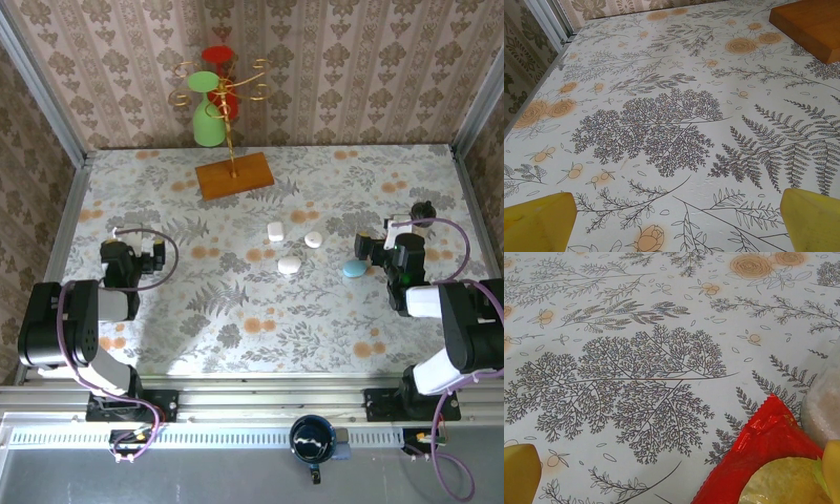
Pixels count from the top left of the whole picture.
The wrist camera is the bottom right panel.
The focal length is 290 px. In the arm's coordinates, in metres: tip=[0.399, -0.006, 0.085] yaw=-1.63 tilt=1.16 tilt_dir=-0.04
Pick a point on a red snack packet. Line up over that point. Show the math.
Red snack packet: at (763, 465)
Where the gripper would land: (687, 503)
Offset right in the picture ~ 0.038 m
Offset up in the picture ~ 0.013 m
Picture right, in the arm's axes = (cos(yaw), sin(yaw)) = (cos(-1.63), sin(-1.63)) = (-0.059, -0.998)
Picture up, in the arm's axes = (-sin(yaw), cos(yaw)) = (0.998, -0.059)
Move = offset right * picture right + offset up * picture up = 0.038 * (-0.059, -0.998) + 0.013 * (0.998, -0.059) = (0.011, -0.039) m
New position = tip + move = (0.399, -0.006) + (0.011, -0.039) = (0.410, -0.045) m
Distance to move = sqrt(0.011**2 + (-0.039)**2) = 0.041 m
Lined up to begin with (within 0.02 m)? 0.041 >= 0.02, so no
